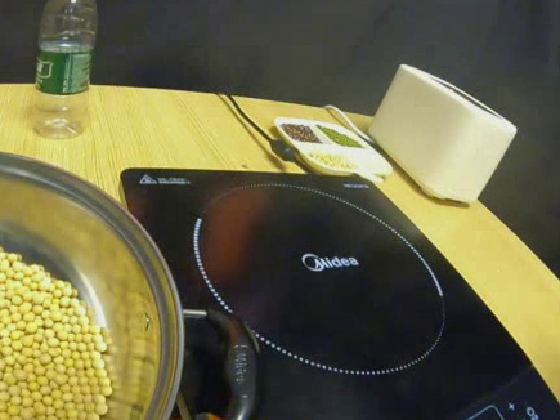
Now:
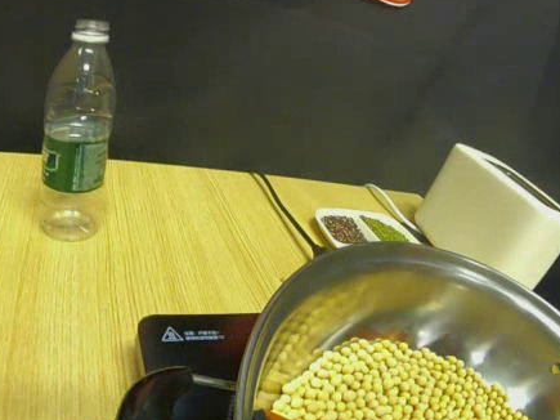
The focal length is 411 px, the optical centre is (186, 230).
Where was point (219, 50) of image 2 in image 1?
out of view
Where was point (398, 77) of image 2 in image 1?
[349, 14]
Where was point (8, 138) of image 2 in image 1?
[0, 72]
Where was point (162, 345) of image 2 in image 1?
[140, 187]
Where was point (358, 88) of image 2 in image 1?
[312, 23]
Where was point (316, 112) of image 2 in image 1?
[274, 44]
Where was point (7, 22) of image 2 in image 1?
out of view
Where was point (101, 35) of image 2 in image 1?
out of view
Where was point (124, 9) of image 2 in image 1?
out of view
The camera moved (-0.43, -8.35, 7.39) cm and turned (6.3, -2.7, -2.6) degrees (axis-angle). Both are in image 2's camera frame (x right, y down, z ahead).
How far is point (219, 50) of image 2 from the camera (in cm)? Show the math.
In image 1: out of view, so can't triangulate
Depth by eye ≈ 54.1 cm
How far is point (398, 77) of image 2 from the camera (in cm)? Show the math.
In image 1: (349, 14)
Lens distortion: too large to triangulate
Depth by eye ≈ 61.5 cm
